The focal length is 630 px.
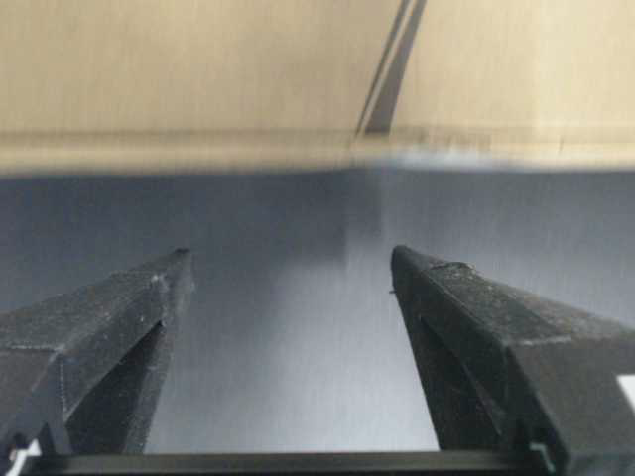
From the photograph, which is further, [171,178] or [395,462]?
[171,178]

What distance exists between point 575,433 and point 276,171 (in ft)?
0.42

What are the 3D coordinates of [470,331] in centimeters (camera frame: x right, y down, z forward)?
(2.7, 1.6, 10.2)

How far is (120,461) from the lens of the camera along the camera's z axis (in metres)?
0.08

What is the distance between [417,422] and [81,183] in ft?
0.41

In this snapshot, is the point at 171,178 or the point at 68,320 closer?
the point at 68,320

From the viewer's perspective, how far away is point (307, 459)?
81 mm

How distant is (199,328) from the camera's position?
0.620 ft

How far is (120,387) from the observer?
0.13m

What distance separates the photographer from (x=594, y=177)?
0.625 feet

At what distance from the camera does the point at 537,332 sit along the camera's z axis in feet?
0.30

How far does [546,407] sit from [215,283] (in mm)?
126

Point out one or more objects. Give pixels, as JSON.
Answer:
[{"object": "cardboard box", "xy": [199, 69]}]

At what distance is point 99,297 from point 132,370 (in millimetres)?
26

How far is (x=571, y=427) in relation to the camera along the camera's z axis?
72mm

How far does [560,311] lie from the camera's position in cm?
10.0

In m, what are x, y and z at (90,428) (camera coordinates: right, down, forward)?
(-0.041, 0.037, 0.120)

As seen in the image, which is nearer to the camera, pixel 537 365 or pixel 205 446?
pixel 537 365
